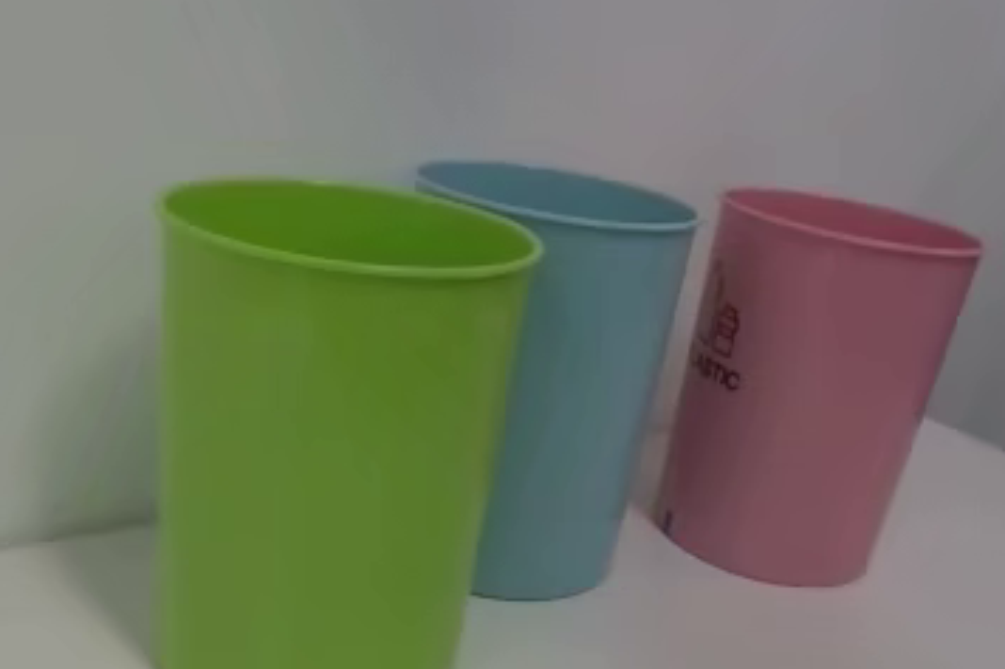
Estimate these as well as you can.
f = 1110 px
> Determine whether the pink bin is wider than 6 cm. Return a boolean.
true
